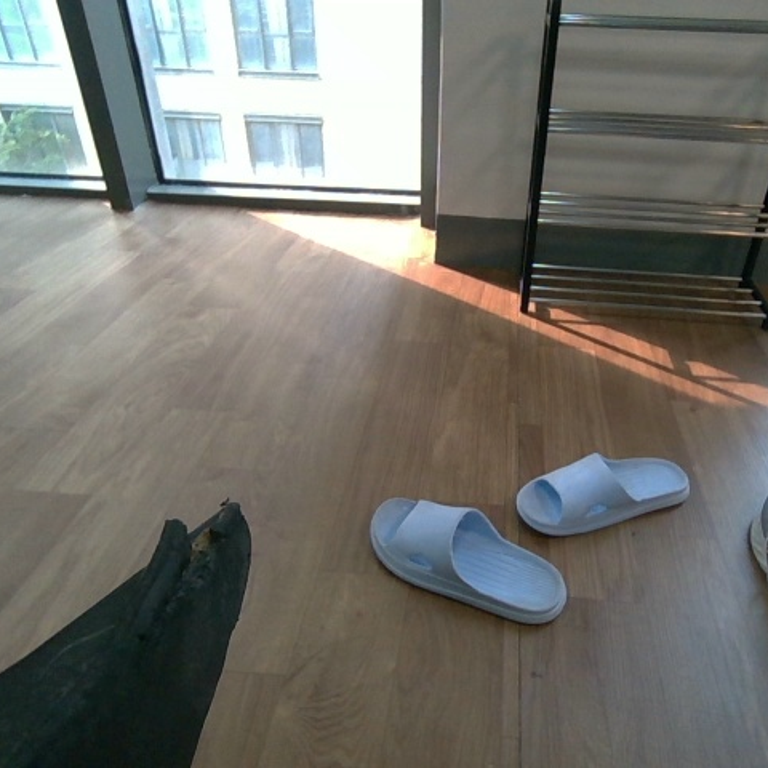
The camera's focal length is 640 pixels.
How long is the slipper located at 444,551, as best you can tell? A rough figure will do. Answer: I'd say 0.24 m.
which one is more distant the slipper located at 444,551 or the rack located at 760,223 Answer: That would be the rack.
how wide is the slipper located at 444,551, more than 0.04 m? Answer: Yes
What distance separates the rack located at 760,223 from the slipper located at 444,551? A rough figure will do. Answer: My estimate is 1.10 m.
